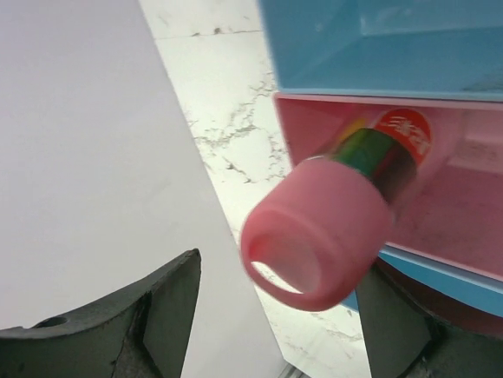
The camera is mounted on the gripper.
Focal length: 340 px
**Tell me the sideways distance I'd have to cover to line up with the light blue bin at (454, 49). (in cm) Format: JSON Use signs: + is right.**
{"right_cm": 6.9}

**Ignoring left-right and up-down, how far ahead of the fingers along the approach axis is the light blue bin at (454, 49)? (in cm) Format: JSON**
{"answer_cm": 4.8}

